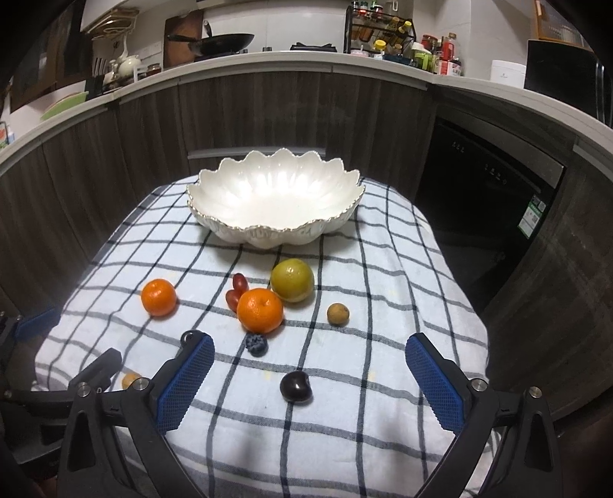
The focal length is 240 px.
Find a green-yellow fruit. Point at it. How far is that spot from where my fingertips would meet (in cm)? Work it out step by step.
Where the fingertips would meet: at (311, 329), depth ≈ 12.9 cm
Green-yellow fruit: at (292, 280), depth ≈ 23.8 cm
Ahead = object depth - fingertip depth = 23.8 - 12.9 = 10.9 cm
Right of the fingertips ≈ -1.8 cm
Down from the fingertips ≈ -2.0 cm
Straight-line distance = sqrt(ahead^2 + right^2 + down^2) = sqrt(10.9^2 + (-1.8)^2 + (-2.0)^2) = 11.2 cm
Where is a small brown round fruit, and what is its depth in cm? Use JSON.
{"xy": [337, 312], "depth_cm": 23.3}
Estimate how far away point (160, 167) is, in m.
0.851
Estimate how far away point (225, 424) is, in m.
0.158
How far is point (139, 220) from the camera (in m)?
0.365
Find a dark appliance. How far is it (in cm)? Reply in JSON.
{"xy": [486, 192], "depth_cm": 45.2}
